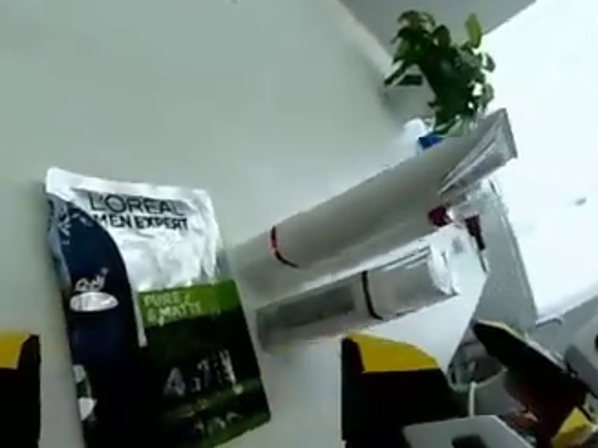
> What's the distance to the red collar at pixel (368,218) from the camera position? Reply in plain English.
Depth: 8.5 in.
> Is the spot at pixel (309,304) farther from the camera than the spot at pixel (196,397)?
yes
> Tell me which of the spot at pixel (256,130) and the spot at pixel (328,172) is more distant from the lens. Reply in plain English.
The spot at pixel (328,172) is more distant.
> What's the distance to the spot at pixel (511,291) from the camera position? Reply in plain English.
I'd say 83.2 in.
